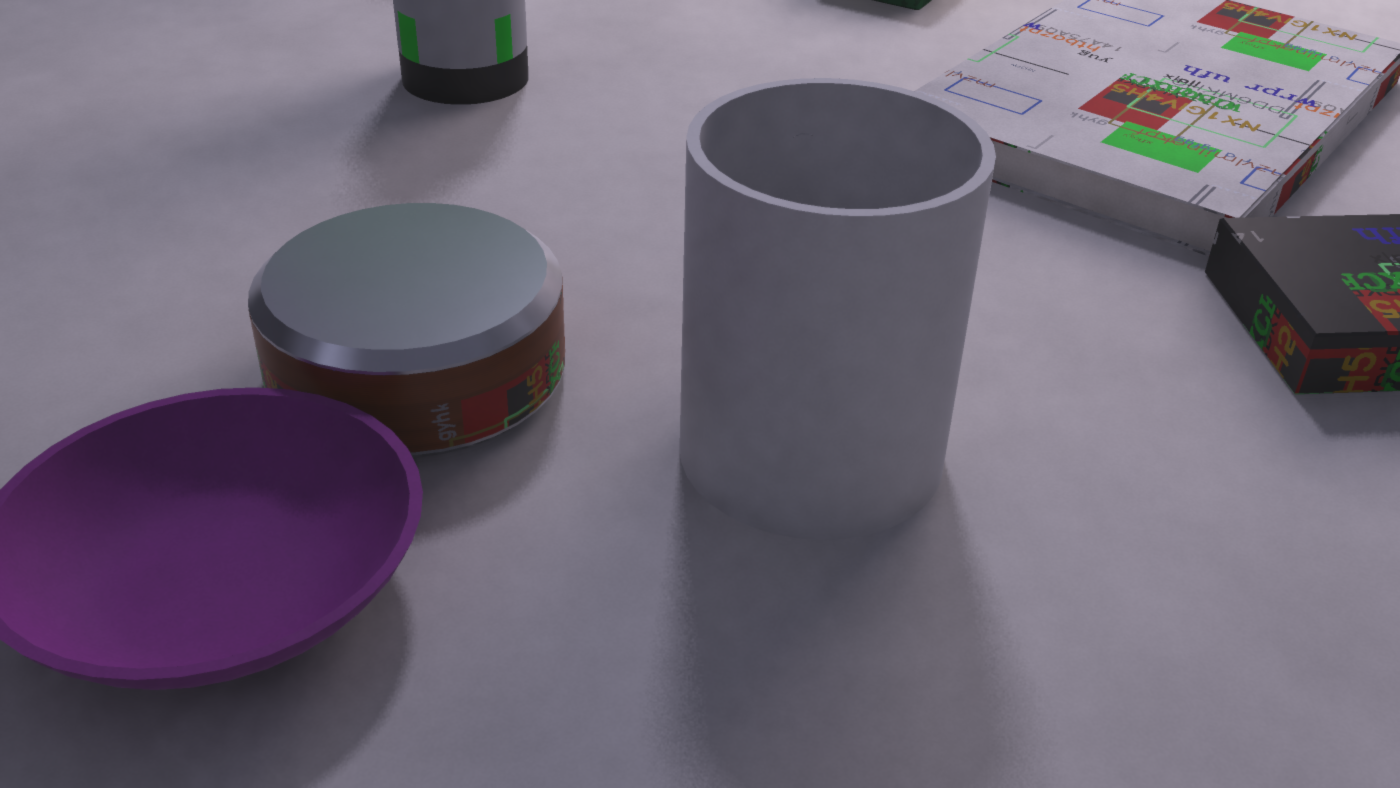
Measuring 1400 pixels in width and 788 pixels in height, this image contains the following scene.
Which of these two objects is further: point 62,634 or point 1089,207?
point 1089,207

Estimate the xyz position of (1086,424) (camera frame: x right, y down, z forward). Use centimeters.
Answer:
(10.9, 0.9, 38.8)

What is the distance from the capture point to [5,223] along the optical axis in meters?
0.46

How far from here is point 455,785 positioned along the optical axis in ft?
0.93

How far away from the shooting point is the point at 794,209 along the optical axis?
0.29m

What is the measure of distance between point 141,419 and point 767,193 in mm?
169

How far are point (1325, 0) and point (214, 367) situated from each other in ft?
1.80

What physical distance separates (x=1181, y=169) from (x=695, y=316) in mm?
232

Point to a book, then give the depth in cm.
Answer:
(1168,108), 52.0 cm

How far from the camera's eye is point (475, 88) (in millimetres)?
543

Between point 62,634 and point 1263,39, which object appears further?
point 1263,39

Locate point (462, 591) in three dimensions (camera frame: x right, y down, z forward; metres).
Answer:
(-0.057, 0.047, 0.328)

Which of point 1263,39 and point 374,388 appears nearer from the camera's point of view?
point 374,388

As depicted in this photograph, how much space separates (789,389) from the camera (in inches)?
12.61

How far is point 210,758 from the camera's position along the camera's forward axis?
28.7cm

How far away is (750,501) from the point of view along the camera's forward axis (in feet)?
1.13

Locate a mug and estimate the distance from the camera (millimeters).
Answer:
(826, 300), 304 millimeters

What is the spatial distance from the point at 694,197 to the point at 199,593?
14.7 cm

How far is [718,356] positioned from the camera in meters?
0.33
